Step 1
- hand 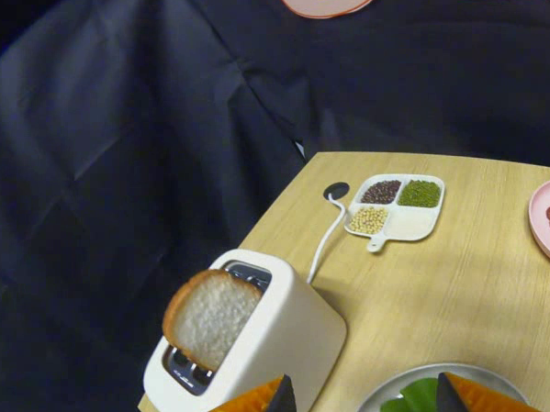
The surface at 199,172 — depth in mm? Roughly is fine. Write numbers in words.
nine hundred fifty-five millimetres
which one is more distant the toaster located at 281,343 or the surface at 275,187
the surface at 275,187
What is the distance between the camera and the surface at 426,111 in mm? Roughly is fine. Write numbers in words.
six hundred three millimetres
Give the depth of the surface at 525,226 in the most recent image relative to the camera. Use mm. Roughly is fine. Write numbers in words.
three hundred twenty-five millimetres
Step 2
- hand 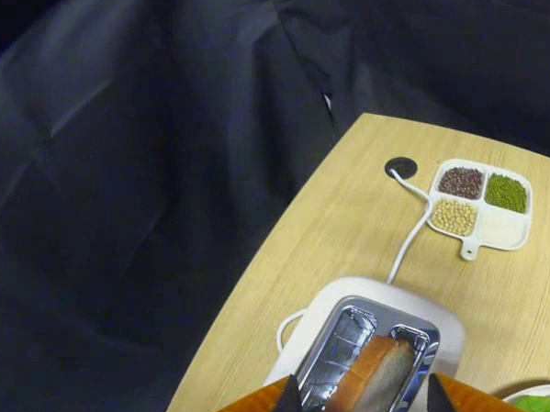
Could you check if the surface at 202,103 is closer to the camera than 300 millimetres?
nope
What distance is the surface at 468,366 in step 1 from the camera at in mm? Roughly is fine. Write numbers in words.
two hundred sixteen millimetres
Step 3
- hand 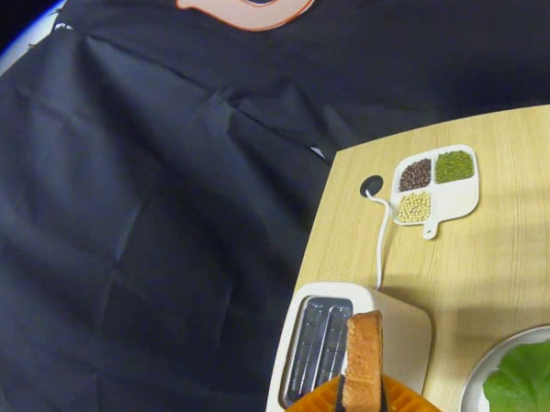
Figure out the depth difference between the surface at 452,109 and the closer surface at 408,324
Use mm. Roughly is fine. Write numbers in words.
three hundred twenty-nine millimetres
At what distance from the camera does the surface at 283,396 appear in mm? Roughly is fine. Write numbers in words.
two hundred sixty-six millimetres
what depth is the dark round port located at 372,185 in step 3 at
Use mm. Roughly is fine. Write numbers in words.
five hundred eighty-two millimetres
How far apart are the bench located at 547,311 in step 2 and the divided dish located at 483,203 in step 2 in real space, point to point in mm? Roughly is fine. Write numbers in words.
two hundred millimetres
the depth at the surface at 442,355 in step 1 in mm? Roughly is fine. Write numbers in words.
two hundred fifty-seven millimetres
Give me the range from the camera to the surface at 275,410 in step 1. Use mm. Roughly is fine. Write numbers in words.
ninety-eight millimetres
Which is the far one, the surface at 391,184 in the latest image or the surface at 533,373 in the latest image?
the surface at 391,184 in the latest image
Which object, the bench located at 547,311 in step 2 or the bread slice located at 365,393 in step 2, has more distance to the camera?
the bench
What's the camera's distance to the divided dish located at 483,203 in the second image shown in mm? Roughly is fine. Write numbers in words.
three hundred fifty-five millimetres
